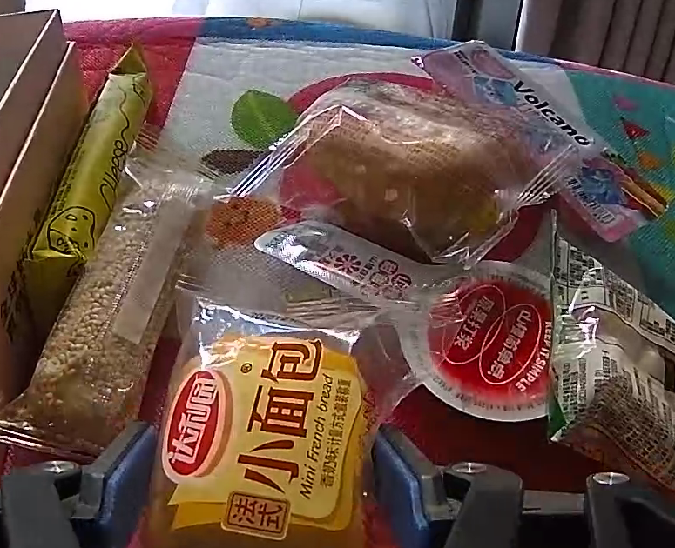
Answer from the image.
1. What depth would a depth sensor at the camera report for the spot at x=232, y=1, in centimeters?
153.3 cm
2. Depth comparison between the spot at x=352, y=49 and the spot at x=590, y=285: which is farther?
The spot at x=352, y=49
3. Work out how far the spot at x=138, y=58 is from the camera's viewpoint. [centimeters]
26.1 cm
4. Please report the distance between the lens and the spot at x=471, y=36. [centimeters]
109.1 cm
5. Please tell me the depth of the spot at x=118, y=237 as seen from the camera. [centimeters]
19.6 cm
